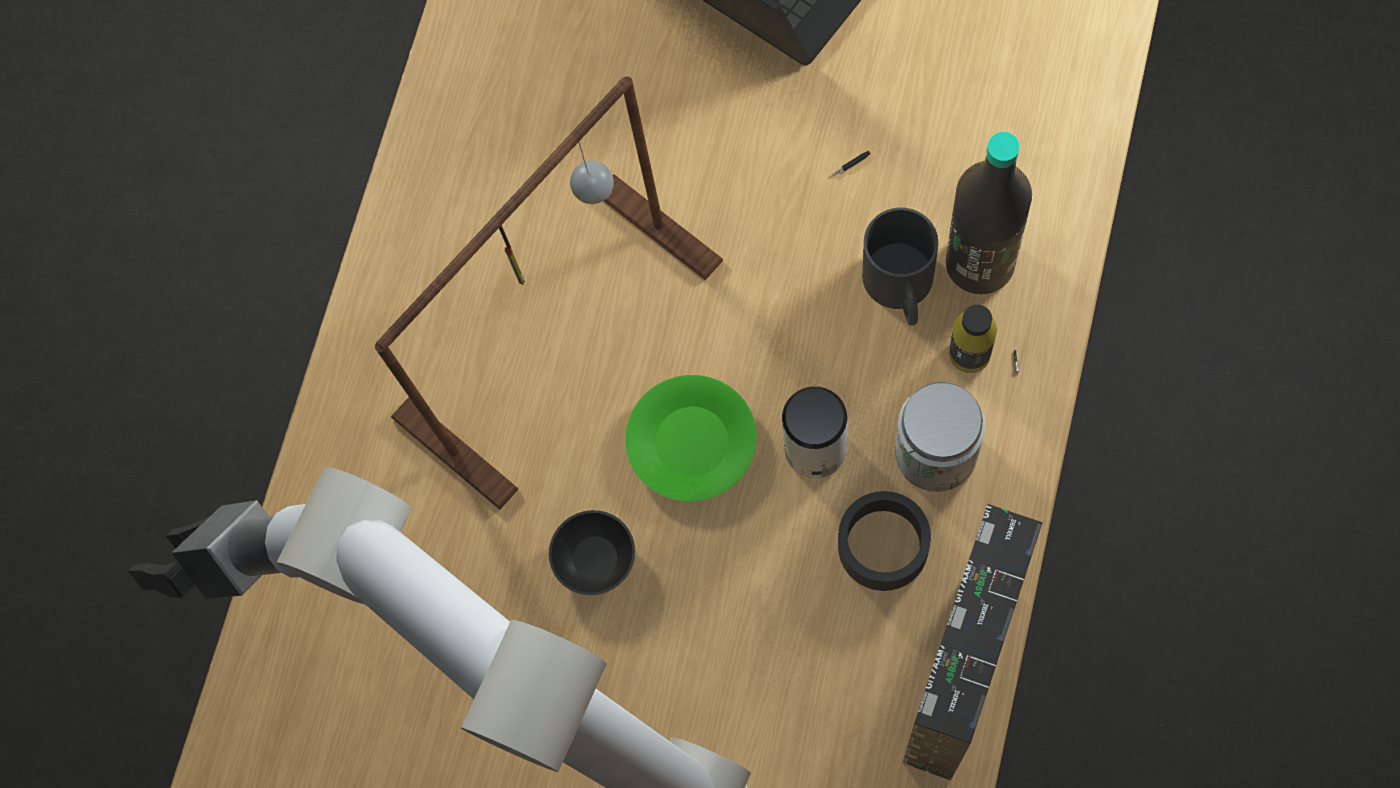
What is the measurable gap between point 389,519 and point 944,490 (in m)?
0.681

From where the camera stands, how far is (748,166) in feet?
7.110

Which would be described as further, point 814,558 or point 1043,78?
point 1043,78

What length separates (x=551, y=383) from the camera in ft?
6.909

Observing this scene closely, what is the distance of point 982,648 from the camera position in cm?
169.4

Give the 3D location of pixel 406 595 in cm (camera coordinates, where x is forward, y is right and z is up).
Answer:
(150.1, -22.8, -15.6)

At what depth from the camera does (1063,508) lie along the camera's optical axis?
2675mm

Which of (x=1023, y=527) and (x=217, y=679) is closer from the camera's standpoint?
(x=1023, y=527)

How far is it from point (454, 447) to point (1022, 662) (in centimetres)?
94.3

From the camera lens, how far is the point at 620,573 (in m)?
2.025

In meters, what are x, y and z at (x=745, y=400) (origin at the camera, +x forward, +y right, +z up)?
(2.086, 0.049, -0.007)

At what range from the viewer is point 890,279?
202.4cm

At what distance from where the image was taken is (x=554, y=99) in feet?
7.242

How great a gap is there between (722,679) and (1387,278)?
1293mm

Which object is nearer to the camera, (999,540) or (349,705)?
(999,540)

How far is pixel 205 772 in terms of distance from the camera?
2004mm

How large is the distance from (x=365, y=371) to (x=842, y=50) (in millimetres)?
648
